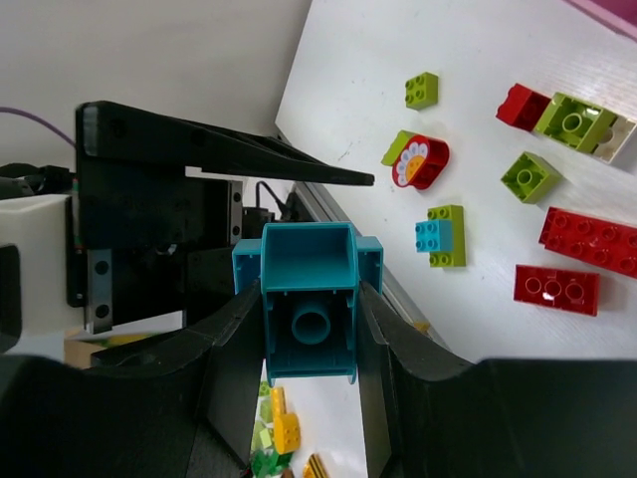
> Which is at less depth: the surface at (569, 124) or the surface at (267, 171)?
the surface at (267, 171)
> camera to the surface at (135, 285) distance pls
19.5 cm
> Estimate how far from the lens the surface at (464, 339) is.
40.0 cm
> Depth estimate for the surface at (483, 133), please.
38.7 cm
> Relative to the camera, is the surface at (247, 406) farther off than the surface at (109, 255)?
nope
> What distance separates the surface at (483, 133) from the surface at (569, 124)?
10.6 cm
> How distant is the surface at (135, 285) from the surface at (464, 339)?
32.4 cm
